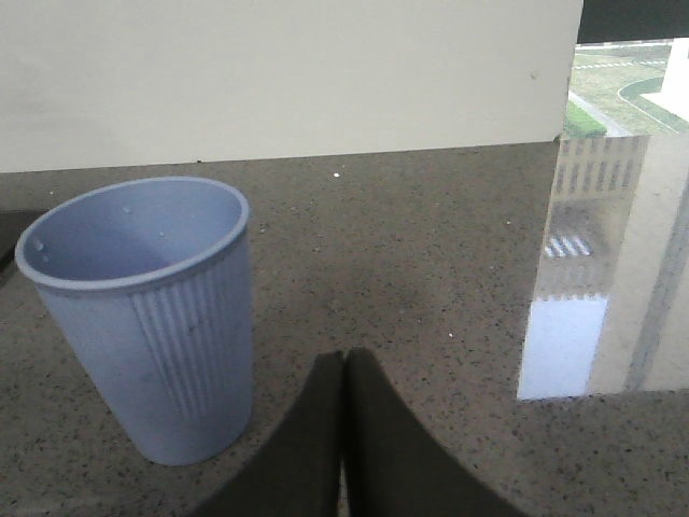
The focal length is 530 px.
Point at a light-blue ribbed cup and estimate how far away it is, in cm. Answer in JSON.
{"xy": [152, 312], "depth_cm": 17.5}
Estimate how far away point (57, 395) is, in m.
0.272
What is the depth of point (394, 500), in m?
0.063
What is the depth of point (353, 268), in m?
0.357
